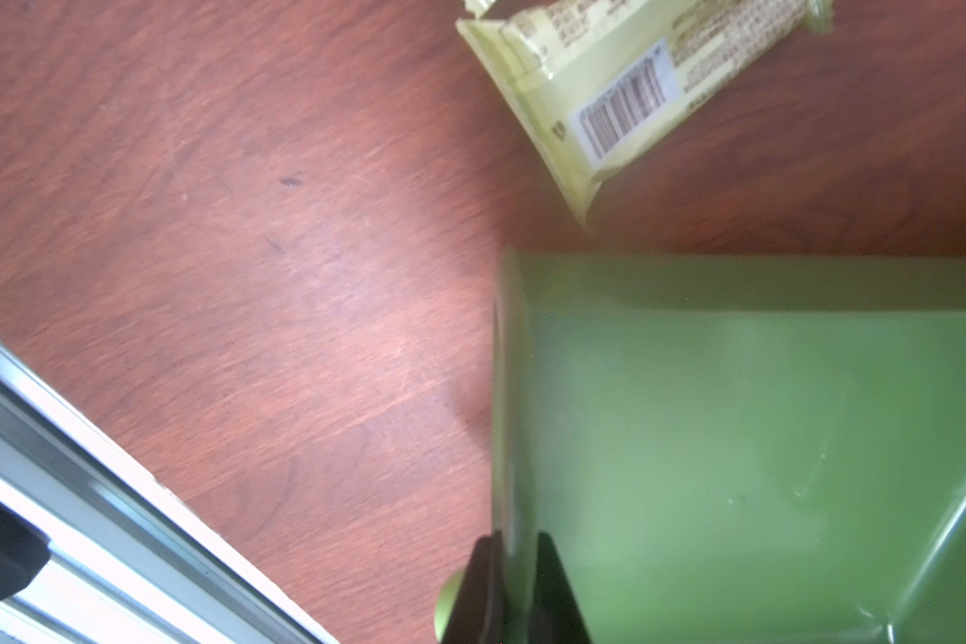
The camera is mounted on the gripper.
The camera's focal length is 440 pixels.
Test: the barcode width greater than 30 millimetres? Nope.
